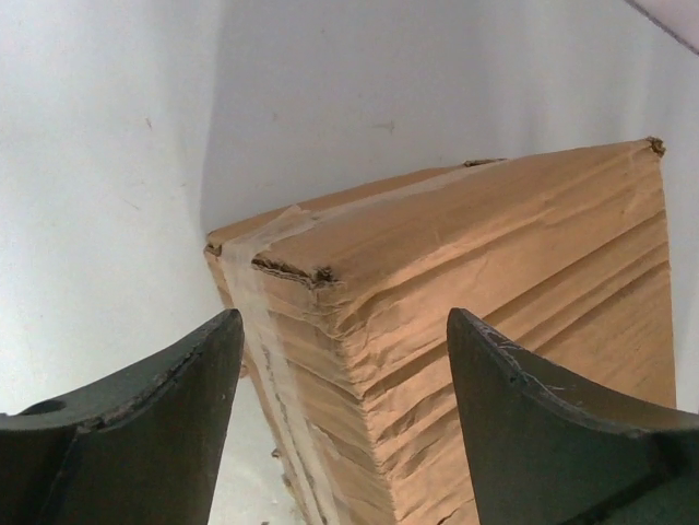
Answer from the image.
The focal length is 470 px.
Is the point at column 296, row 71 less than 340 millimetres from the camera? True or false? true
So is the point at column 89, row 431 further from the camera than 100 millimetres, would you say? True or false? false
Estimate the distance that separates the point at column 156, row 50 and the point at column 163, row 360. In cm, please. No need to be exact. 19 centimetres
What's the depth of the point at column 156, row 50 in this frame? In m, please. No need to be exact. 0.23 metres
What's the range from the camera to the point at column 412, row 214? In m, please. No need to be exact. 0.17 metres
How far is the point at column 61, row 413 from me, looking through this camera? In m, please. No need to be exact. 0.07 metres
